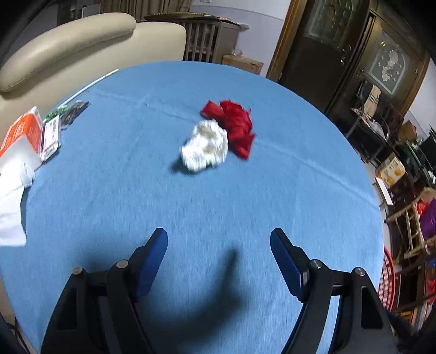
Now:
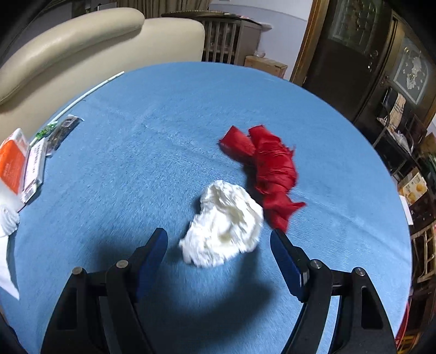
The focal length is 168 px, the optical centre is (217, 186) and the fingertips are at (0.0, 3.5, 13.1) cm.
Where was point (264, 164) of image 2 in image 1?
[229, 119]
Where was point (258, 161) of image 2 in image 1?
[225, 118]
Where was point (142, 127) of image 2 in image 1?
[145, 105]
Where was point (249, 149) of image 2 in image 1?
[220, 112]
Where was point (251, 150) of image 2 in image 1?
[221, 113]
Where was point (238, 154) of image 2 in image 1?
[213, 118]
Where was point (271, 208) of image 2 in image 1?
[234, 140]
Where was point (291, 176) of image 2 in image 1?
[248, 123]
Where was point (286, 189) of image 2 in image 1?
[244, 131]
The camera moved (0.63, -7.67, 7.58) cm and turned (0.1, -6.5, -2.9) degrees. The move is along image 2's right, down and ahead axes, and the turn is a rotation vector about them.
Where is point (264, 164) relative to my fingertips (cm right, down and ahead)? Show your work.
In image 1: (229, 119)
Lens distortion: too large to triangulate
Depth ~ 14.8 cm
Right of the camera = (x - centre x) * depth / focal length = (264 - 217) * 14.8 / 168 = 4.1 cm
Down from the camera = (y - centre y) * depth / focal length = (164 - 186) * 14.8 / 168 = -1.9 cm
From the fingertips = (right, down, depth) - fingertips = (4.1, -1.9, 14.8) - (0.0, 3.5, 13.1) = (4.1, -5.4, 1.7) cm
Between the fingers? no
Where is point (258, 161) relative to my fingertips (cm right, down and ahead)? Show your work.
In image 1: (225, 118)
Lens distortion: too large to triangulate
Depth ~ 15.4 cm
Right of the camera = (x - centre x) * depth / focal length = (258 - 217) * 15.4 / 168 = 3.8 cm
Down from the camera = (y - centre y) * depth / focal length = (161 - 186) * 15.4 / 168 = -2.3 cm
From the fingertips = (right, down, depth) - fingertips = (3.8, -2.3, 15.4) - (0.0, 3.5, 13.1) = (3.8, -5.8, 2.3) cm
Between the fingers? no
